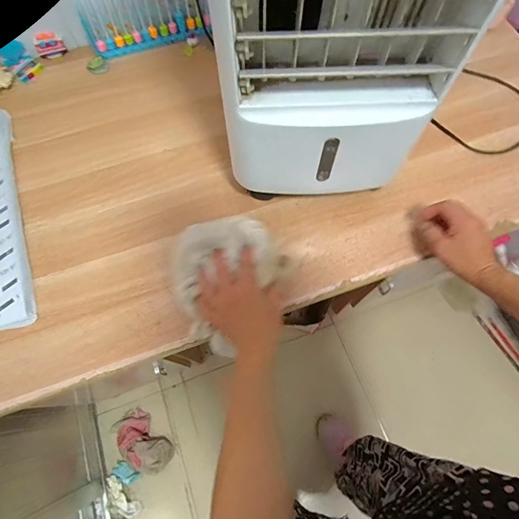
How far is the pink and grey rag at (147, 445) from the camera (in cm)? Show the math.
Edges: (122, 418), (162, 470)
Actual span ~ 19.5 cm
Span in pixels = sqrt((162 - 122)**2 + (470 - 418)**2) = 66 px
Focal length ~ 340 px
Depth = focal length * actual span / span in pixels = 340 * 19.5 / 66 = 100.5 cm
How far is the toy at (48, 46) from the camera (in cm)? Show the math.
Edges: (34, 45), (65, 45)
Actual span ~ 5.6 cm
Span in pixels = 65 - 34 = 31 px
Depth = focal length * actual span / span in pixels = 340 * 5.6 / 31 = 61.4 cm
